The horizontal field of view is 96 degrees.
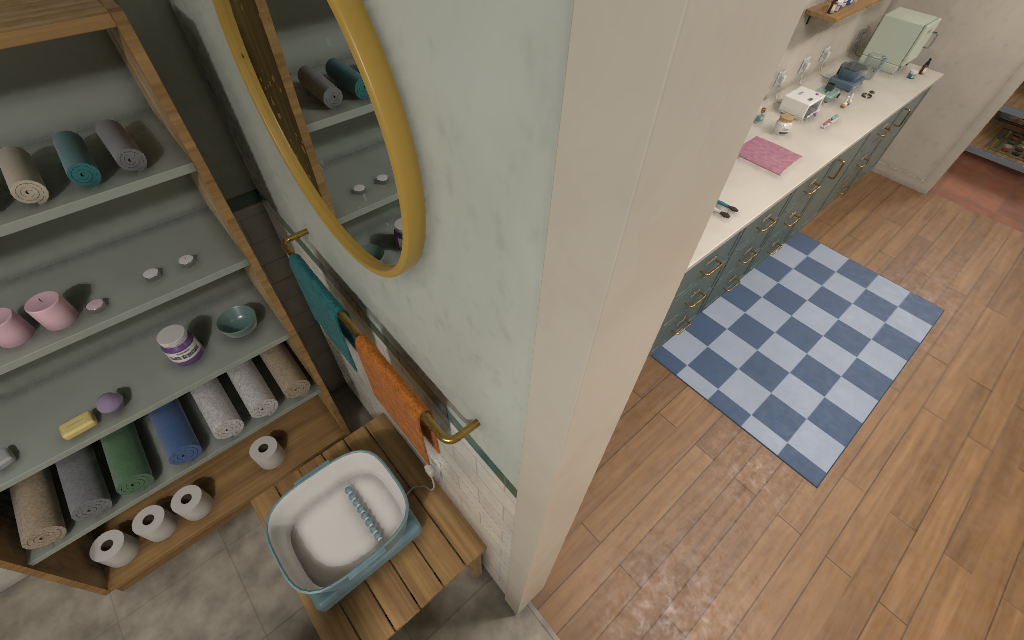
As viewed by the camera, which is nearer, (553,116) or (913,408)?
(553,116)

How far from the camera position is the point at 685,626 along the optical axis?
1.789 meters

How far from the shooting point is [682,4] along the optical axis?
0.217 m

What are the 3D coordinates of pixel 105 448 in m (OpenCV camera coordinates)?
(-1.366, 0.432, 1.558)

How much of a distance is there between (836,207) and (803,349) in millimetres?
1569

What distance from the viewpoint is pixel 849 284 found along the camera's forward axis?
9.833 feet

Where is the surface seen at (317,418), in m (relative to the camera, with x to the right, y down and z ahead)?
(-0.906, 0.459, 2.160)

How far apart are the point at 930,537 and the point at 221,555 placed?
9.906 feet

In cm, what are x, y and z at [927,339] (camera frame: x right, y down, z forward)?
(245.0, 11.5, 273.4)

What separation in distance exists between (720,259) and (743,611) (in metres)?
1.496

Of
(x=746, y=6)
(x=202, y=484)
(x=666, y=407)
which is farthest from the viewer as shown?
(x=666, y=407)

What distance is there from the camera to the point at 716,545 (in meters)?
1.978

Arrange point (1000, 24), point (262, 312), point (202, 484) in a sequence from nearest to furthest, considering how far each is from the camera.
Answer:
point (262, 312), point (202, 484), point (1000, 24)

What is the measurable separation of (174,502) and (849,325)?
354.2cm

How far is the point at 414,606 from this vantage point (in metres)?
1.441

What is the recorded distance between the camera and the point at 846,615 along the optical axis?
6.002ft

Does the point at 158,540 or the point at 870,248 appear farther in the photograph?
the point at 870,248

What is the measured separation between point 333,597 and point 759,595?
1626 mm

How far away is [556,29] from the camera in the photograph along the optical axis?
0.294 metres

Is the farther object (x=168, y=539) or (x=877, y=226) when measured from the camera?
(x=877, y=226)

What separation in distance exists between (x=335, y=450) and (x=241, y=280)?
2.323 ft

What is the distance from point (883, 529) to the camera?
6.697 ft

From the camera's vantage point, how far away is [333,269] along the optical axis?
121.3 cm
